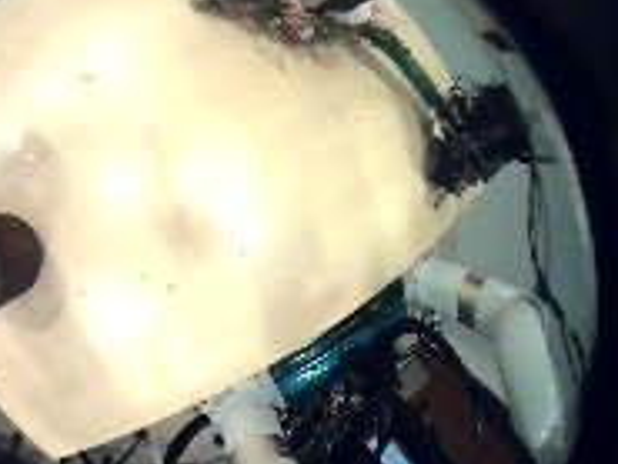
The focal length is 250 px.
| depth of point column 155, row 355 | 10.3 inches. |
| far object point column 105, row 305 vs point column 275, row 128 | Point column 275, row 128. |
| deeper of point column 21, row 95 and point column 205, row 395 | Point column 205, row 395. |
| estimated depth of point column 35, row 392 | 6.1 inches. |
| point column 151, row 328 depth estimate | 10.2 inches. |
